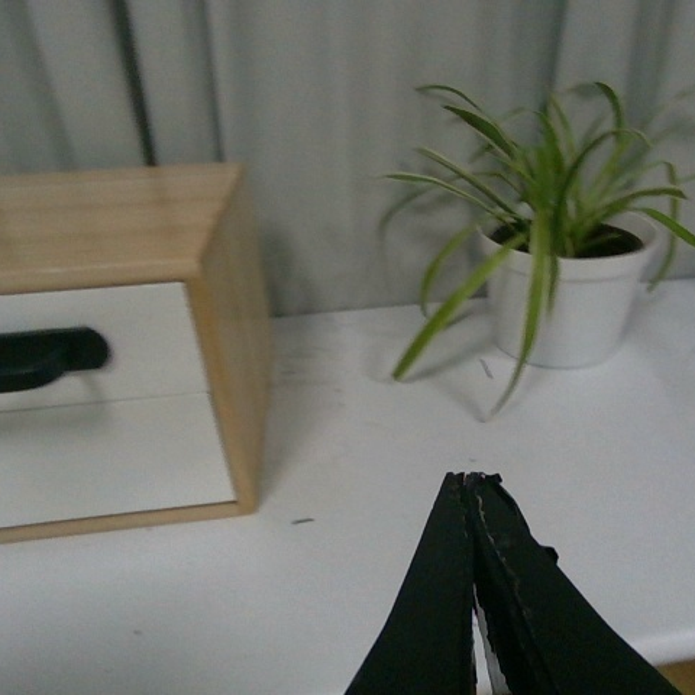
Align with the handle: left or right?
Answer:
Pretty sure it's left.
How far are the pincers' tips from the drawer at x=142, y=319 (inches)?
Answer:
I estimate 11.8 in.
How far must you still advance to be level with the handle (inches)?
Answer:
The handle: 8.0 in.
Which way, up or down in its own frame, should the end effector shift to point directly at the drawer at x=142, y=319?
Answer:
Shift down.
